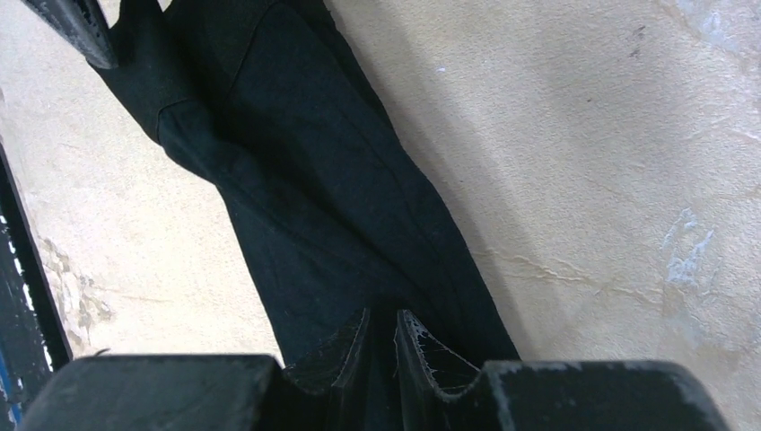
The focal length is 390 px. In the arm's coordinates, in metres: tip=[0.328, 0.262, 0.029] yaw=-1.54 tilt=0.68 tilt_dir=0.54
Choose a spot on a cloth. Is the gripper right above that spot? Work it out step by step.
Cloth: pixel (241, 87)
Where the gripper would land: (384, 313)
Offset right in the image: about -0.049 m
Offset up in the image: about 0.085 m
Image right, in the arm's axes = (cos(yaw), sin(yaw)) = (cos(-1.54), sin(-1.54)) = (0.031, -1.000)
Image up, in the arm's axes = (-sin(yaw), cos(yaw)) = (1.000, 0.031)
Move = offset right * image right + offset up * image up = -0.049 * (0.031, -1.000) + 0.085 * (1.000, 0.031) = (0.083, 0.052) m
Goal = tip + move = (0.328, 0.262) + (0.083, 0.052) = (0.411, 0.314) m
Distance to move = sqrt(0.083^2 + 0.052^2) = 0.098 m
Lined up (within 0.02 m)? 0.098 >= 0.02, so no
